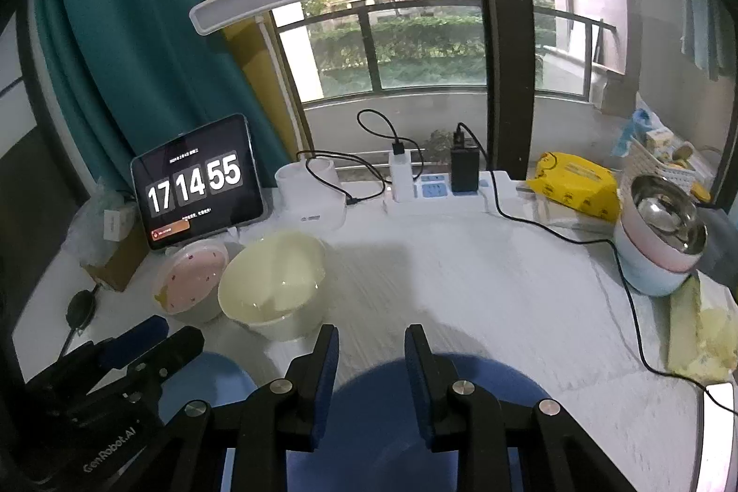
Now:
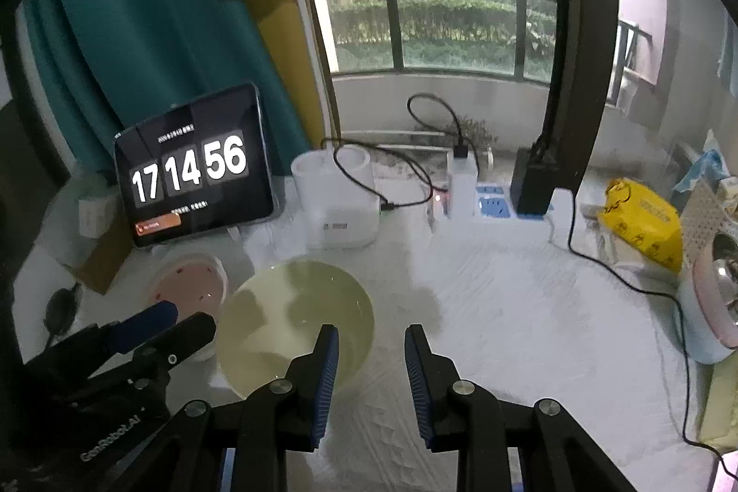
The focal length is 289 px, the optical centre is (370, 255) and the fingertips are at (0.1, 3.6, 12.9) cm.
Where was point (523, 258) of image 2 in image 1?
[461, 225]
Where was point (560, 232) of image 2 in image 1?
[491, 202]
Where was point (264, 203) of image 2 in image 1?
[256, 206]
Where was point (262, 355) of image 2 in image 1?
[255, 309]
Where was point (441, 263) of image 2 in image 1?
[394, 237]
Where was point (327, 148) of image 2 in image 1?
[301, 159]
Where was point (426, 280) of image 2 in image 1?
[382, 251]
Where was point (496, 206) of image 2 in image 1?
[436, 189]
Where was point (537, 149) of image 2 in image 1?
[457, 137]
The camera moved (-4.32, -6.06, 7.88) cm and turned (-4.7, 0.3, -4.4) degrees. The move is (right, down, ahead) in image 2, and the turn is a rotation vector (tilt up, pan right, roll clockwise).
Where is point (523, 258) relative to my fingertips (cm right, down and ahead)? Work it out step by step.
Match in image 1: (461, 225)
Lens distortion: too large to triangulate
Estimated depth ≈ 27.8 cm
Right of the camera ≈ 16.3 cm
Down from the camera ≈ 0.3 cm
From the fingertips = (right, down, depth) - fingertips = (16.3, 0.3, 27.8) - (0.1, 3.6, 12.9) = (16.2, -3.3, 14.9) cm
Is that point where the fingertips would close? no
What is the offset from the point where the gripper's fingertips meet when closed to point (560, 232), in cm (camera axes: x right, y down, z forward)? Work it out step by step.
Match in image 1: (491, 202)
Lens distortion: too large to triangulate
Estimated depth ≈ 27.5 cm
Right of the camera ≈ 21.4 cm
Down from the camera ≈ -2.7 cm
From the fingertips = (right, down, depth) - fingertips = (21.4, -2.7, 27.5) - (0.1, 3.6, 12.9) = (21.3, -6.3, 14.6) cm
Is that point where the fingertips would close? no
